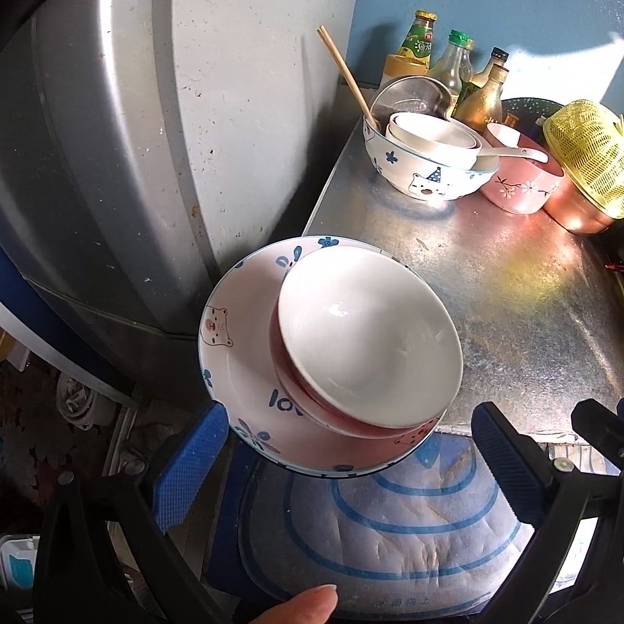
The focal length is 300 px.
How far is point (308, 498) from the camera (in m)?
0.20
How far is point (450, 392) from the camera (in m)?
0.15
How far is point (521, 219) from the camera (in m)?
0.42
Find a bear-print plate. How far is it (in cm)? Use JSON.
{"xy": [234, 347], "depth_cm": 20.3}
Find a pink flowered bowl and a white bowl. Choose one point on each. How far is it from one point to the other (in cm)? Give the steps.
Pink flowered bowl: pixel (522, 185), depth ≈ 35.5 cm
White bowl: pixel (367, 332), depth ≈ 18.5 cm
Gap across the image ≈ 32.2 cm
Depth gap = 35.5 - 18.5 = 17.0 cm
Straight-line distance = sqrt(gap across the image^2 + depth gap^2) = sqrt(32.2^2 + 17.0^2) = 36.4 cm
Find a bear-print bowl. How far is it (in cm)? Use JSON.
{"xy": [421, 178], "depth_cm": 31.2}
